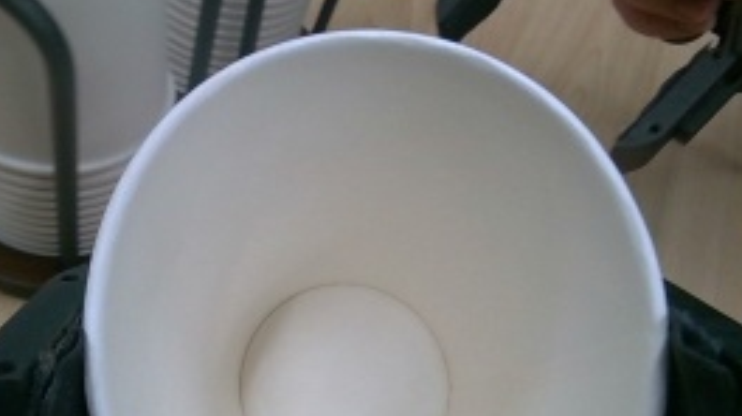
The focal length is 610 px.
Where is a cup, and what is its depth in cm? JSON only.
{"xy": [380, 330], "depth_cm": 12.9}
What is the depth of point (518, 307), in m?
0.098
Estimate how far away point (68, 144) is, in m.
0.155
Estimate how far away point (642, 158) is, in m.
0.184
